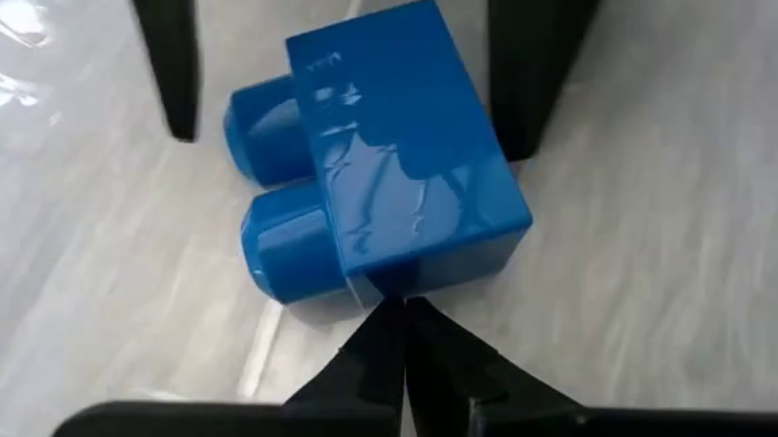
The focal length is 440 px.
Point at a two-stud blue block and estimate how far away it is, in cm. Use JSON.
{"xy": [397, 218], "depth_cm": 8.4}
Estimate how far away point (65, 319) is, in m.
0.12
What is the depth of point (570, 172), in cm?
11.6
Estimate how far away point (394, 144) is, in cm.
8.9
